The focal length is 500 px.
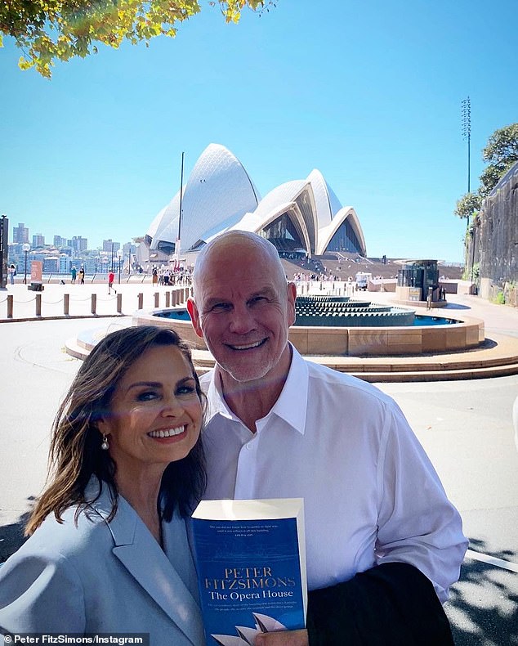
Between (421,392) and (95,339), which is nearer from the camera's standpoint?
(421,392)

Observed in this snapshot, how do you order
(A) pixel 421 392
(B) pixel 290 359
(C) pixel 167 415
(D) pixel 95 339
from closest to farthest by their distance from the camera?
1. (C) pixel 167 415
2. (B) pixel 290 359
3. (A) pixel 421 392
4. (D) pixel 95 339

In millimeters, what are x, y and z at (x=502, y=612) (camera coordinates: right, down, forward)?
(1100, 1306, 2248)

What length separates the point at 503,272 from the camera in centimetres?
2380

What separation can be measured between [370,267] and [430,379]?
176 feet

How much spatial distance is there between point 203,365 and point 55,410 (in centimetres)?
224

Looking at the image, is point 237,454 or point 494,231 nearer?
point 237,454

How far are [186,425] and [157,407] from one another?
0.08 metres

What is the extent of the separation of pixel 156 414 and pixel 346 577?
0.59 m

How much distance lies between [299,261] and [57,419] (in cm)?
5655

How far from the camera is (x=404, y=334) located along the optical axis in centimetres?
834

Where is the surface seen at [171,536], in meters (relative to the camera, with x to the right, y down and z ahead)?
(-0.20, 0.47, 1.11)

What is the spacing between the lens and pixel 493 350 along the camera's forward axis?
8891mm

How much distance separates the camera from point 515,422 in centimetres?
237

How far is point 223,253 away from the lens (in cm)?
135

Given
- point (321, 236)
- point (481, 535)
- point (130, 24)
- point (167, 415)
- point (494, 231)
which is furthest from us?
point (321, 236)

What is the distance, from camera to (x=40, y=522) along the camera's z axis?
112 cm

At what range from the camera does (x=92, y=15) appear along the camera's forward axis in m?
3.29

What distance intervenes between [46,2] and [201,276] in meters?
3.01

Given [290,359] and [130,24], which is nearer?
[290,359]

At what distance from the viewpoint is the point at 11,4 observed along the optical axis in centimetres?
310

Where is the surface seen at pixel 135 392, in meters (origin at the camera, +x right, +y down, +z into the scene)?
(-0.29, 0.16, 1.18)

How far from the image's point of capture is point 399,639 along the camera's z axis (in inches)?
42.4
